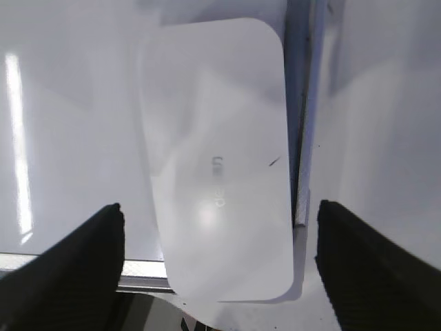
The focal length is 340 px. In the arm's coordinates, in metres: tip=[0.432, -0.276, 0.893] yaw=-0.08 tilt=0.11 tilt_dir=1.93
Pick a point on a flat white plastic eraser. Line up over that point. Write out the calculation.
Flat white plastic eraser: at (217, 159)
Spot straight below the gripper: (221, 182)
Error right in the picture ≈ -0.002 m
Error up in the picture ≈ 0.011 m
Picture right, in the arm's axes = (cos(yaw), sin(yaw)) = (cos(-0.08), sin(-0.08)) = (0.997, -0.080)
Picture up, in the arm's axes = (-sin(yaw), cos(yaw)) = (0.080, 0.997)
Move = error right × picture right + error up × picture up = -0.002 × (0.997, -0.080) + 0.011 × (0.080, 0.997) = (-0.001, 0.011) m
Goal = tip + move = (0.432, -0.276) + (-0.001, 0.011) = (0.431, -0.265) m
Length of the move = √((-0.001)² + 0.011²) = 0.011 m
Already lined up (within 0.02 m)? 0.011 < 0.02, so yes
